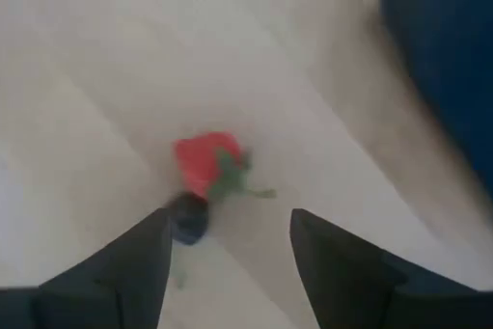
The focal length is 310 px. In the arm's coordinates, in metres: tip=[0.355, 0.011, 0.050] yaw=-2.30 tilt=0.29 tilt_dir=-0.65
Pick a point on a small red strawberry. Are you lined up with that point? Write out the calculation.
Small red strawberry: at (208, 162)
Going straight down, the gripper lands at: (229, 200)
Error right in the image: about -0.010 m
Error up in the image: about 0.020 m
Image right, in the arm's axes = (cos(yaw), sin(yaw)) = (cos(-2.30), sin(-2.30)) = (-0.666, -0.746)
Image up, in the arm's axes = (-sin(yaw), cos(yaw)) = (0.746, -0.666)
Move = error right * image right + error up * image up = -0.010 * (-0.666, -0.746) + 0.020 * (0.746, -0.666) = (0.022, -0.006) m
Goal = tip + move = (0.355, 0.011) + (0.022, -0.006) = (0.377, 0.005) m
Length of the move = sqrt(0.022^2 + (-0.006)^2) = 0.023 m
Lined up (within 0.02 m)? 0.023 >= 0.02, so no
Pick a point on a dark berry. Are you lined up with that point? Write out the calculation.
Dark berry: at (188, 218)
Going straight down, the gripper lands at: (229, 200)
Error right in the image: about -0.019 m
Error up in the image: about -0.005 m
Image right, in the arm's axes = (cos(yaw), sin(yaw)) = (cos(-2.30), sin(-2.30)) = (-0.666, -0.746)
Image up, in the arm's axes = (-sin(yaw), cos(yaw)) = (0.746, -0.666)
Move = error right * image right + error up * image up = -0.019 * (-0.666, -0.746) + (-0.005) * (0.746, -0.666) = (0.009, 0.018) m
Goal = tip + move = (0.355, 0.011) + (0.009, 0.018) = (0.364, 0.029) m
Length of the move = sqrt(0.009^2 + 0.018^2) = 0.02012 m
Lined up (within 0.02 m)? 0.02012 >= 0.02, so no
